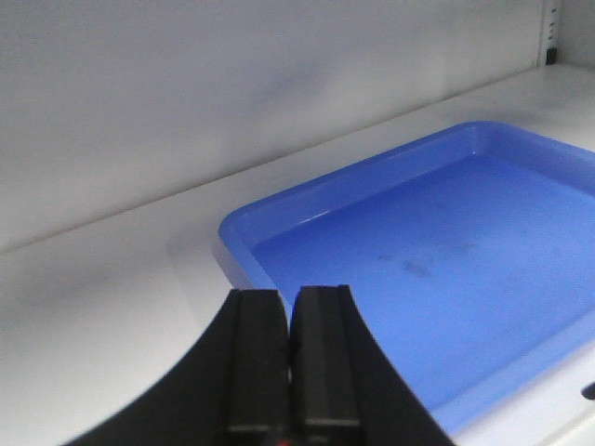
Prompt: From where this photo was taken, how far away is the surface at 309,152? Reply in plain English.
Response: I'd say 569 mm.

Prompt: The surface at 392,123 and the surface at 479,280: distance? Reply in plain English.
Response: Roughly 319 mm in a straight line.

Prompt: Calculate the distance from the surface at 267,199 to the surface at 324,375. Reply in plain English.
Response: It comes to 345 mm.

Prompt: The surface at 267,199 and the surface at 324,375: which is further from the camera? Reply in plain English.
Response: The surface at 267,199 is the more distant one.

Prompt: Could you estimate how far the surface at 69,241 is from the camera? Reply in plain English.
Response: The camera is 474 mm from the surface at 69,241.

